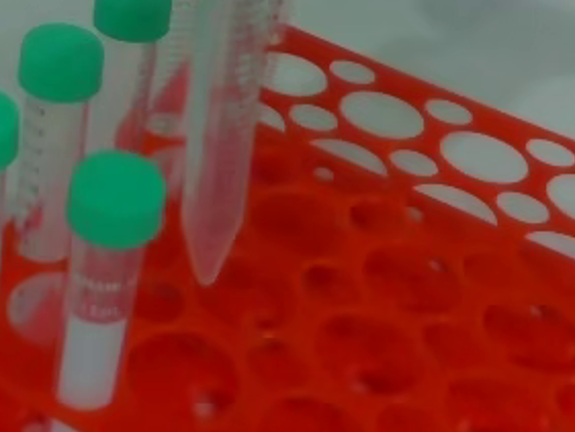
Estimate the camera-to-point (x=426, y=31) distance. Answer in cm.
About 58.8 centimetres.
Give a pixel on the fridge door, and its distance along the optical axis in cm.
Not in the image.
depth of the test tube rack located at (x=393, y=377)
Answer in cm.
About 33.9 centimetres.
